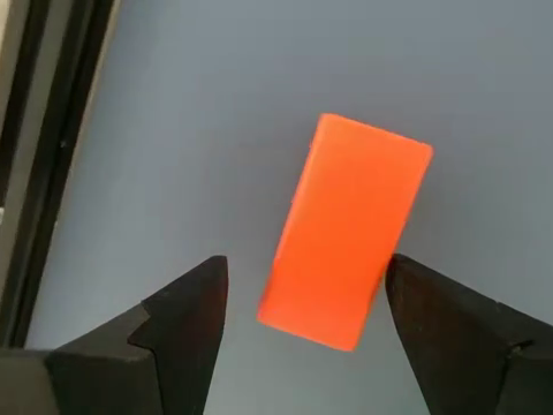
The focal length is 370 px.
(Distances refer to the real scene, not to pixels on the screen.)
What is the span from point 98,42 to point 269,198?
3.08 inches

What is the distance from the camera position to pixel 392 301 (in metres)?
0.108

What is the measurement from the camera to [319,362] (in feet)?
0.458

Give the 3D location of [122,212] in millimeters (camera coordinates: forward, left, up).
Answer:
(141, 58, -2)

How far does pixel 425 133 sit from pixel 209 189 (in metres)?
0.076

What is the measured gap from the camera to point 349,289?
0.341ft

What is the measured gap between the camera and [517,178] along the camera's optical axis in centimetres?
11.9

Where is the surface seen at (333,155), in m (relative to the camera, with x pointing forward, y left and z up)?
(0.100, -0.015, 0.014)

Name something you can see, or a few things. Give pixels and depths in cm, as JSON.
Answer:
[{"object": "orange-red block", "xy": [343, 231], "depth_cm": 10.2}]

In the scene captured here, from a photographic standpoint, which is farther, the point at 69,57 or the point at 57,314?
the point at 57,314

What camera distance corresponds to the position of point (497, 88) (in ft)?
0.380

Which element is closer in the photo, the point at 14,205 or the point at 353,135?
the point at 353,135

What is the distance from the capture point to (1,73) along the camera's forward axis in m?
0.125

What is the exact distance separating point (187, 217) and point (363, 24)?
88mm

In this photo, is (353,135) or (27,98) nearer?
(353,135)

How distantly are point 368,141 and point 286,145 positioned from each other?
0.037 m

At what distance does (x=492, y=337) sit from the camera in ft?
0.206

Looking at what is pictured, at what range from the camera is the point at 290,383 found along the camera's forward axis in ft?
0.468
